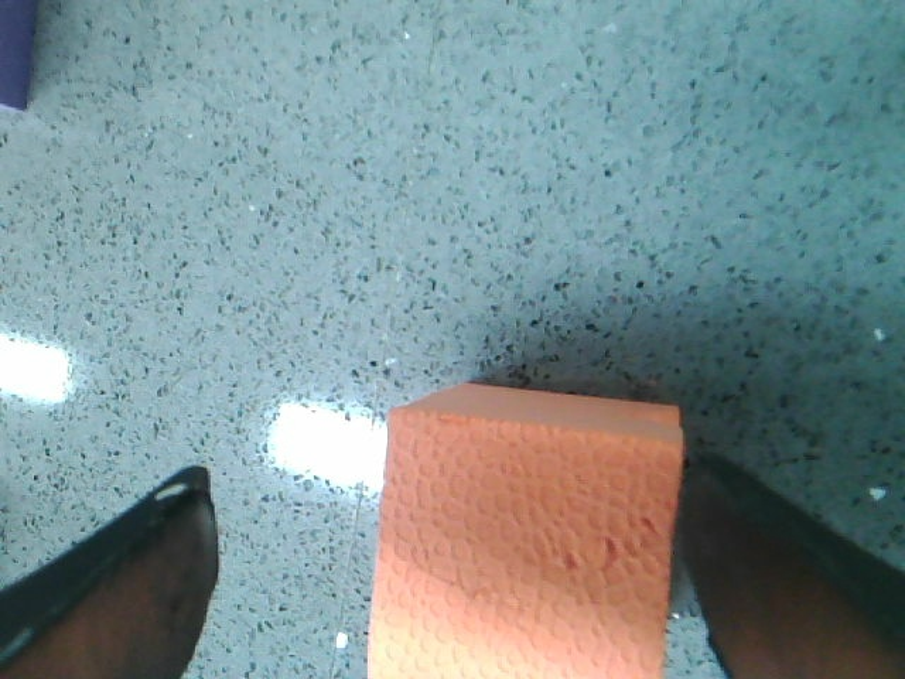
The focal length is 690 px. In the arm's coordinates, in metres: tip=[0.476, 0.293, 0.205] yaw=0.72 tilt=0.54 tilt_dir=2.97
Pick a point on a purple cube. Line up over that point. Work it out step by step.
Purple cube: pixel (17, 50)
Spot straight below the gripper: (475, 504)
Offset right in the picture ≈ -0.164 m
Offset up in the picture ≈ 0.130 m
Picture right, in the arm's axes = (cos(yaw), sin(yaw)) = (cos(0.72), sin(0.72)) = (0.752, 0.659)
Picture up, in the arm's axes = (-sin(yaw), cos(yaw)) = (-0.659, 0.752)
Move = offset right × picture right + offset up × picture up = -0.164 × (0.752, 0.659) + 0.130 × (-0.659, 0.752) = (-0.209, -0.010) m
New position = tip + move = (0.476, 0.293) + (-0.209, -0.010) = (0.267, 0.283) m
Distance to move = √((-0.209)² + (-0.010)²) = 0.209 m
Already lined up (within 0.02 m)? 0.209 ≥ 0.02, so no
